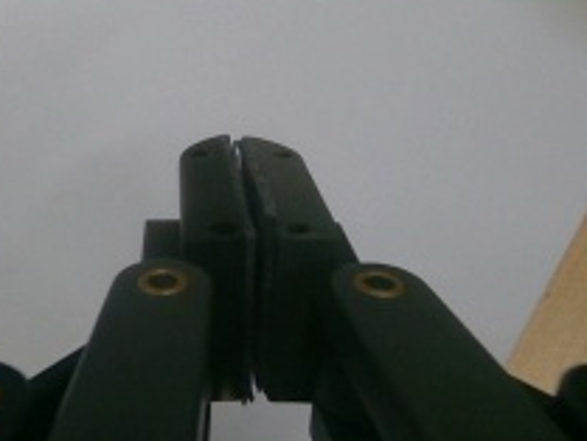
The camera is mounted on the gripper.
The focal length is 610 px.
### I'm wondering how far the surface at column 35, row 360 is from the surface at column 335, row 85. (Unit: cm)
About 11.9 centimeters.

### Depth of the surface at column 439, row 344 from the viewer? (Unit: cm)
About 7.1 centimeters.

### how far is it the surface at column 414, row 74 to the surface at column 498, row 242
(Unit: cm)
About 6.0 centimeters.

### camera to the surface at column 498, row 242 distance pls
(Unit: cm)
About 18.3 centimeters.

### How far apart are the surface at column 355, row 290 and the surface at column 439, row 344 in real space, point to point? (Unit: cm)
About 1.3 centimeters.

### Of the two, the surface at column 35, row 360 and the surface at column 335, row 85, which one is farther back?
The surface at column 335, row 85.

